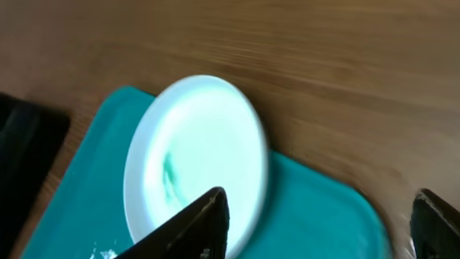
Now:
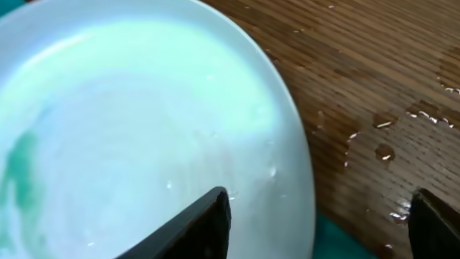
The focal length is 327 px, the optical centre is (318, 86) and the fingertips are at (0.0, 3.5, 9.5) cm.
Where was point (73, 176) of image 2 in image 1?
[187, 165]
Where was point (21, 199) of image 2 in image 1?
[170, 178]
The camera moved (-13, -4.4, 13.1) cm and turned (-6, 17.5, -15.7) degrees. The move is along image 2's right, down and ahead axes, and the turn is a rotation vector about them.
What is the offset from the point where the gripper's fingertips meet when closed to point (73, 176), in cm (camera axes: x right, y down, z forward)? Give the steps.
Match in image 1: (187, 165)
Lens distortion: small
With the camera's turn undone = (187, 165) rotated by (6, -17.5, 15.7) degrees = (38, 81)
Shift in y = 81 - 176 = -95 px
Pixels from centre = 81 - 86 = -5 px
Depth = (focal length × move down - pixels from centre × move ahead) / shift = (327 × (-4.4) - (-5) × 13.1) / (-95) = (-1438.8 - (-65.5)) / (-95) = -1373.3 / (-95) = 14.5 cm
Right of the camera = (x - centre x) × depth / focal length = (73 - 318) × 14.5 / 327 = -10.9 cm
Down from the camera = (y - centre y) × depth / focal length = (176 - 86) × 14.5 / 327 = 4.0 cm
Offset = (right, down, depth) - fingertips = (-10.9, 4.0, 14.5) - (0.0, 3.5, 9.5) = (-10.9, 0.5, 5.0) cm
Would the fingertips close on that exact spot? no
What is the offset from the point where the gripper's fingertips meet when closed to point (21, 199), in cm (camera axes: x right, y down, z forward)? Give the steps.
Match in image 1: (170, 178)
Lens distortion: small
With the camera's turn undone = (170, 178) rotated by (6, -17.5, 15.7) degrees = (10, 91)
Shift in y = 91 - 199 = -108 px
Pixels from centre = 91 - 86 = 5 px
Depth = (focal length × move down - pixels from centre × move ahead) / shift = (327 × (-4.4) - 5 × 13.1) / (-108) = (-1438.8 - 65.5) / (-108) = -1504.3 / (-108) = 13.9 cm
Right of the camera ≈ -12.8 cm
Down from the camera ≈ 4.9 cm
Offset = (right, down, depth) - fingertips = (-12.8, 4.9, 13.9) - (0.0, 3.5, 9.5) = (-12.8, 1.4, 4.4) cm
Would the fingertips close on that exact spot? no
